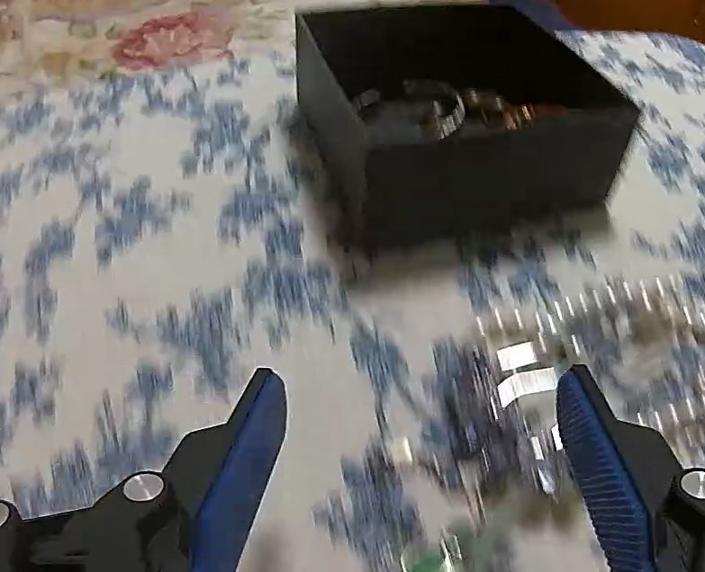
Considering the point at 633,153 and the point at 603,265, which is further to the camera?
the point at 633,153

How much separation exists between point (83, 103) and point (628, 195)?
0.33 m

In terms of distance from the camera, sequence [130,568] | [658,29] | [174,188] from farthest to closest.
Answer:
[658,29], [174,188], [130,568]

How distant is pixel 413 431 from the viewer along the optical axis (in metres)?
0.18

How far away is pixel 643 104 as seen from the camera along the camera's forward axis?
12.74 inches

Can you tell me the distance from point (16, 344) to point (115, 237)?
0.07 metres

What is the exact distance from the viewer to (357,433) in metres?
0.18

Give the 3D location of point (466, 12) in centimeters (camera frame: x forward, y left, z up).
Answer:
(28.1, -6.2, 15.5)

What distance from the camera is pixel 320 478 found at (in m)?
0.17

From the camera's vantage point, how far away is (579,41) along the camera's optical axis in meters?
0.39

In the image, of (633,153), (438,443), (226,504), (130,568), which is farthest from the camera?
(633,153)

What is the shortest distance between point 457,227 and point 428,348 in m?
0.06

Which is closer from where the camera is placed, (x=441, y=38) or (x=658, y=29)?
(x=441, y=38)

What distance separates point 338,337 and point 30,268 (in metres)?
0.14

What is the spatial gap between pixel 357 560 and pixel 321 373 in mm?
67

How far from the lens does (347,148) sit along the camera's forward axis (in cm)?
20.9

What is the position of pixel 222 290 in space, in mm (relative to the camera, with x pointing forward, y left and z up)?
(214, 51, -2)

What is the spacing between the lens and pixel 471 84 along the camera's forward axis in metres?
0.31

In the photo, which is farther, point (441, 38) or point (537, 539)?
point (441, 38)

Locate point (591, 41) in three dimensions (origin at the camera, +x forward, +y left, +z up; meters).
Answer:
(0.387, -0.190, 0.197)

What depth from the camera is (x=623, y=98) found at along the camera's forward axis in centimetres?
21.6

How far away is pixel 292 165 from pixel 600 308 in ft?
0.52

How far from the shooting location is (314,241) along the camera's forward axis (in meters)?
0.23
